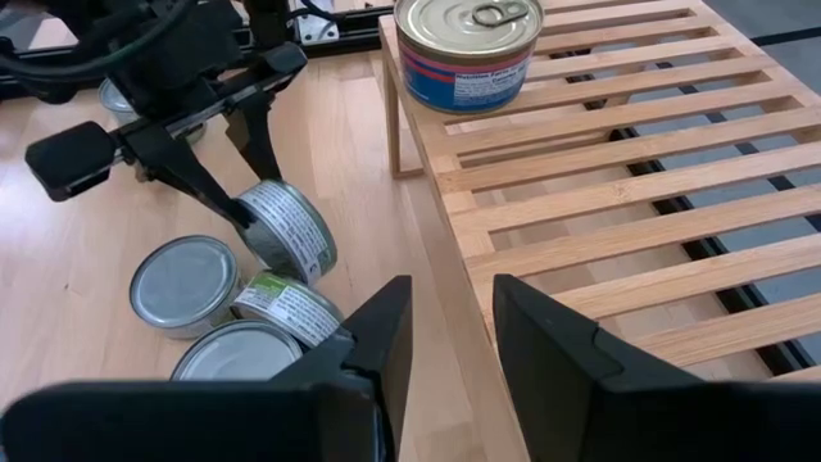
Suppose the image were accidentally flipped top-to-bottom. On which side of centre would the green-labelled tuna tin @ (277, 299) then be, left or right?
left
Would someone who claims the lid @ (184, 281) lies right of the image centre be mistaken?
yes
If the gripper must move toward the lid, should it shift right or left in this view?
left
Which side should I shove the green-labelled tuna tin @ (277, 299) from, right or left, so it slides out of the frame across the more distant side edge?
left
